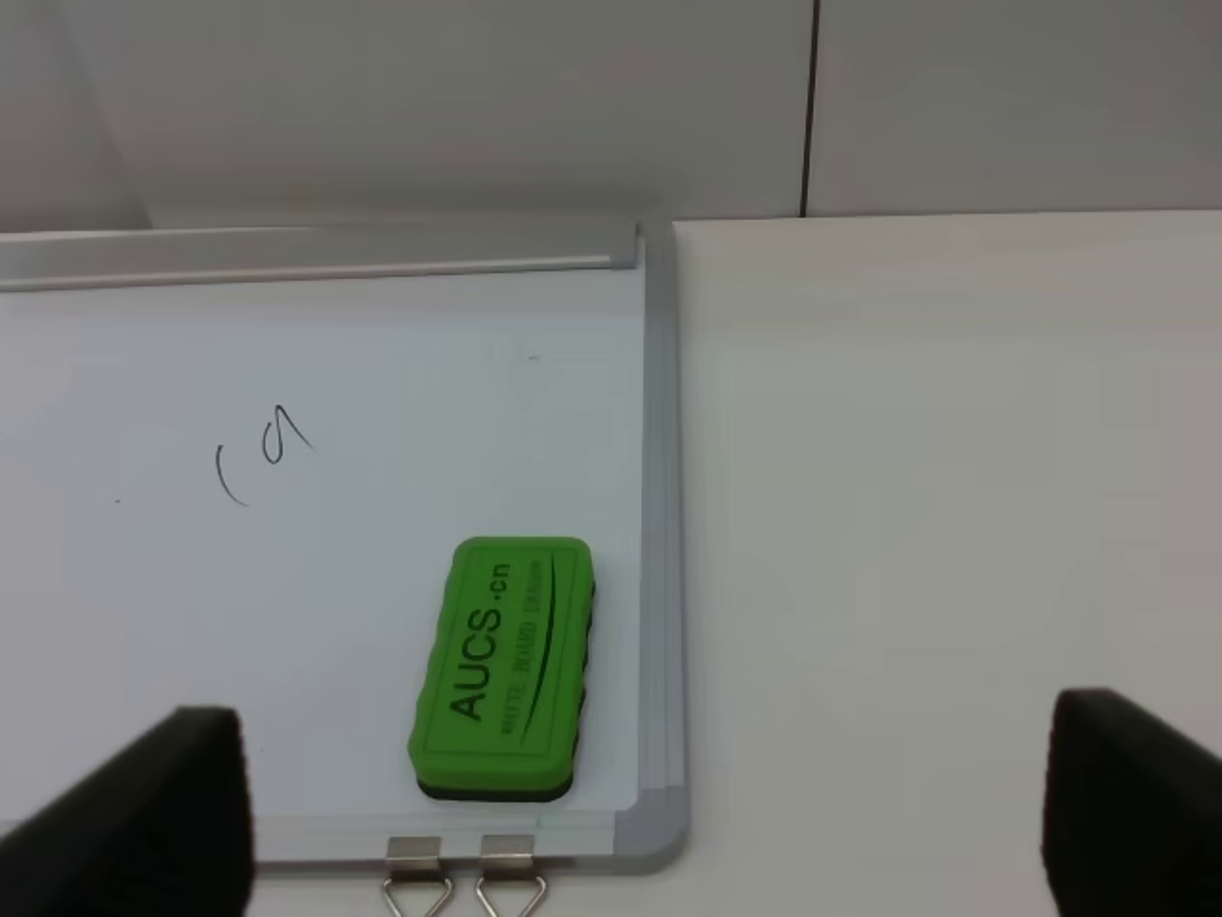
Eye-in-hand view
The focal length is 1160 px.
### 0.084 metres of clearance, enough for the eraser at (499,707)?
Yes.

